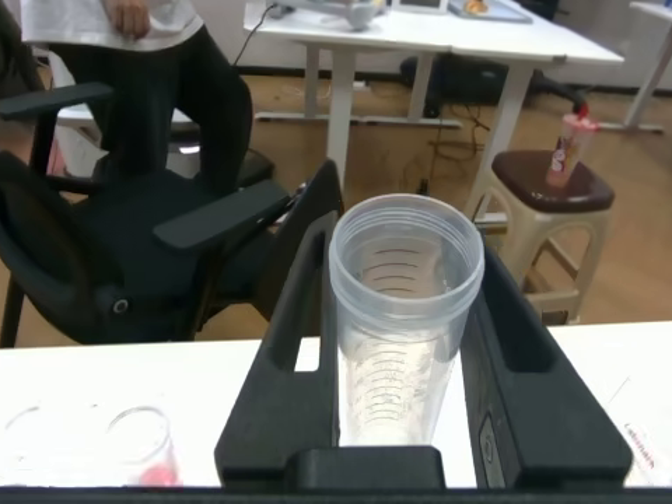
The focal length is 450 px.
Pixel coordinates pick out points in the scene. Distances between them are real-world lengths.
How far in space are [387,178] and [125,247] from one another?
55.66 inches

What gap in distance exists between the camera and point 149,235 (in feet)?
2.930

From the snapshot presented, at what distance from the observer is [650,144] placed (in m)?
2.612

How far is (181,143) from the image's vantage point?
1.718m

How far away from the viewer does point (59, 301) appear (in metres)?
0.678

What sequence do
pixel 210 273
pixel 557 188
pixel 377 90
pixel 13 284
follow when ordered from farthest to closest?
pixel 377 90 → pixel 557 188 → pixel 13 284 → pixel 210 273

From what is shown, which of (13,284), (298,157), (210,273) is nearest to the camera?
(210,273)

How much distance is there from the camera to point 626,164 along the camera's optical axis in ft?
7.819

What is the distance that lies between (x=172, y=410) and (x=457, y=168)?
206.4 centimetres

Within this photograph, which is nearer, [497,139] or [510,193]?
[510,193]

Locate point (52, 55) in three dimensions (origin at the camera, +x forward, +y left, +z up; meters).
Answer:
(1.575, 0.971, 0.675)

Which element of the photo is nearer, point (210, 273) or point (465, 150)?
point (210, 273)

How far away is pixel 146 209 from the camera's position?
97.6 centimetres

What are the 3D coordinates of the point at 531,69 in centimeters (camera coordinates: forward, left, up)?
(142.8, -63.3, 59.1)

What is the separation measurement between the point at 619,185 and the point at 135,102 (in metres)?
2.202

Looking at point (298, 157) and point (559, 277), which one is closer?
point (559, 277)

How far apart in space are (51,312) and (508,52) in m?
1.309

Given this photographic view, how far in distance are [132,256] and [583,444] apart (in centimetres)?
85.9

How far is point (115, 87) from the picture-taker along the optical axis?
3.363 feet

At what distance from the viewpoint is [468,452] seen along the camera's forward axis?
13.85 inches

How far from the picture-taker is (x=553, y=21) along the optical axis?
9.528 ft

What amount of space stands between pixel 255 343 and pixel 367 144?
2.025 metres

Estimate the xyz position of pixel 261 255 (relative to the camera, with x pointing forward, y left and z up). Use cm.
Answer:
(89.4, 14.5, -0.7)
